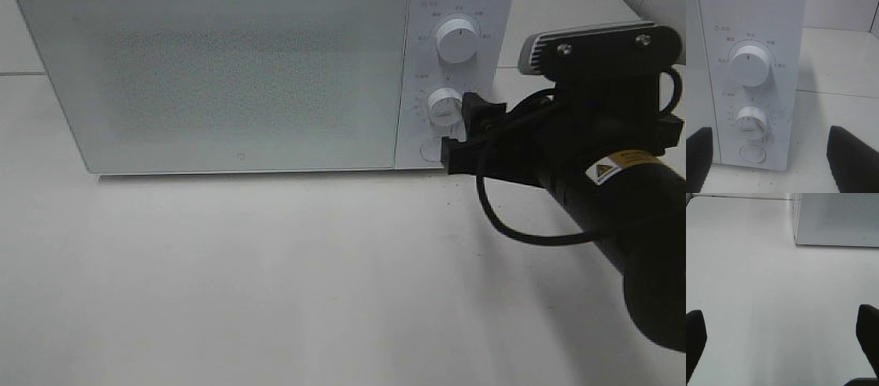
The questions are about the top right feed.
Between the round button located at (753, 153) and the surface at (843, 40), which is at greater depth? Format: JSON Answer: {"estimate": "surface at (843, 40)"}
Between the surface at (847, 174) and the surface at (869, 143), which is at greater depth? Format: JSON Answer: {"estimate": "surface at (869, 143)"}
Between the surface at (876, 73) and the surface at (721, 118), which is at greater depth? Format: JSON Answer: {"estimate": "surface at (876, 73)"}
